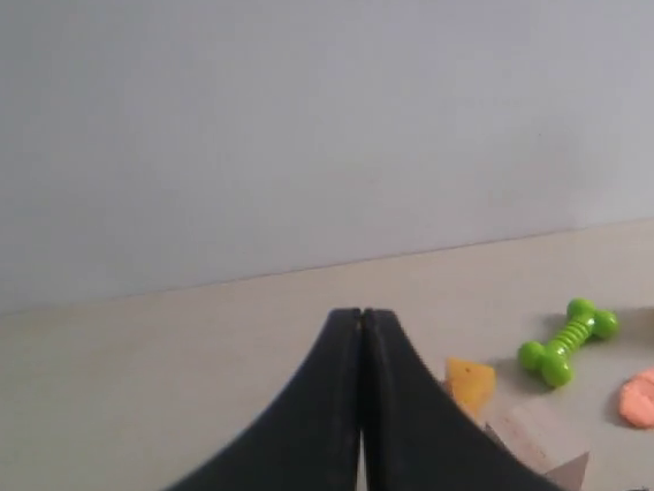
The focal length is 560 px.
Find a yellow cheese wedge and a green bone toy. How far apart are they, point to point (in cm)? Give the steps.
Yellow cheese wedge: at (470, 380), depth ≈ 55.8 cm
Green bone toy: at (546, 359), depth ≈ 59.5 cm
Gap across the image ≈ 8.7 cm
Depth gap = 59.5 - 55.8 = 3.7 cm
Straight-line distance = sqrt(gap across the image^2 + depth gap^2) = sqrt(8.7^2 + 3.7^2) = 9.5 cm
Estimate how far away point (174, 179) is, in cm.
68.3
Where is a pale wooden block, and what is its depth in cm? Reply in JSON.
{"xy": [526, 428], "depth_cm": 47.9}
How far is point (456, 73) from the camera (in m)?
0.70
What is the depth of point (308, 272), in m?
0.78
